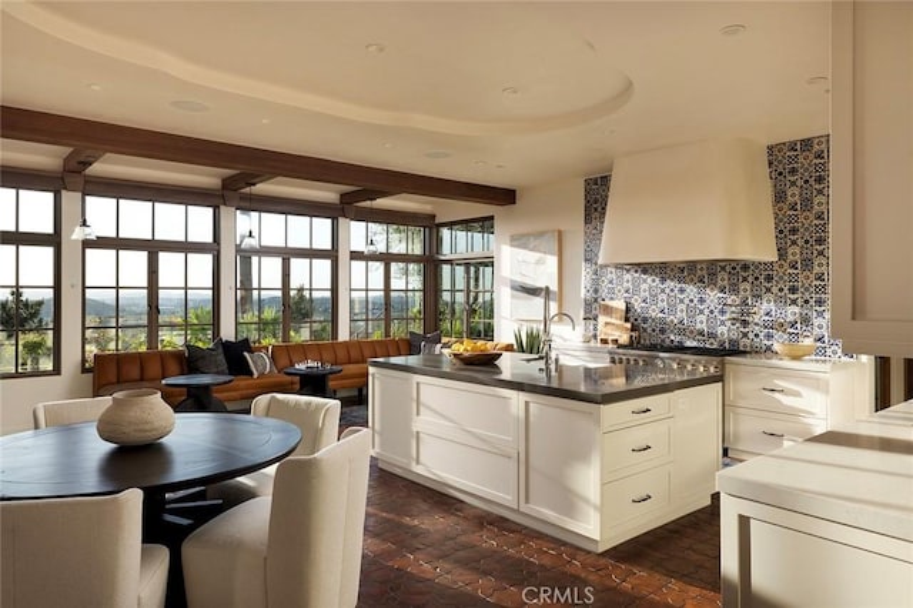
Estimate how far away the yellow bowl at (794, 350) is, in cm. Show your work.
Edges: (773, 349), (815, 350)
Physical size: about 32.9 cm
Size in the image = sqrt((815 - 773)^2 + (350 - 349)^2) = 42 px
Focal length: about 610 px
Distance = focal length * physical size / size in the image = 610 * 32.9 / 42 = 477.8 cm
